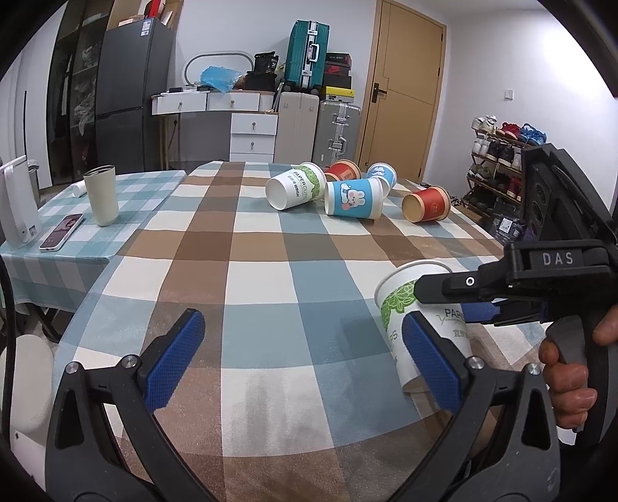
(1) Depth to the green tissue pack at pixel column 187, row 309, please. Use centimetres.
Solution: Not visible.
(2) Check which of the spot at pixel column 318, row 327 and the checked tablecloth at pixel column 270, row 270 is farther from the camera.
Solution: The checked tablecloth at pixel column 270, row 270.
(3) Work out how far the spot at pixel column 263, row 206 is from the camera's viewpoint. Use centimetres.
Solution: Approx. 39.9 cm.
